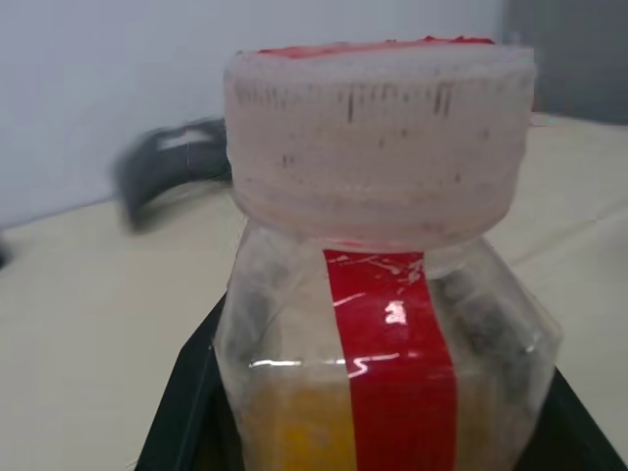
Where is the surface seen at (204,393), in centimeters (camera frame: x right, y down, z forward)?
(-1.7, 2.5, 6.1)

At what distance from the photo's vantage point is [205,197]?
43.6 cm

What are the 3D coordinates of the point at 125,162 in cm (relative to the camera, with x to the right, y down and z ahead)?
(-20.2, -8.0, 41.1)

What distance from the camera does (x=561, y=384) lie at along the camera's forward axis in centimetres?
6.8

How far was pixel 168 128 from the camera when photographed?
18.11 inches

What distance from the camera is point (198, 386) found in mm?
62

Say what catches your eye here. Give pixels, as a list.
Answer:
- red-and-white cap (378, 137)

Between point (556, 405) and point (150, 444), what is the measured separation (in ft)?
0.216

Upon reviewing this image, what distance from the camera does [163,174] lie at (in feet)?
1.311

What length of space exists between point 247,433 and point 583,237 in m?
0.336

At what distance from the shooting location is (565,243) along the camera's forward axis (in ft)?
0.979

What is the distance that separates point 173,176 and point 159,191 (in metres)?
0.022

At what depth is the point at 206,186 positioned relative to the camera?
46.1cm

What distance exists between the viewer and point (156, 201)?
0.436 m
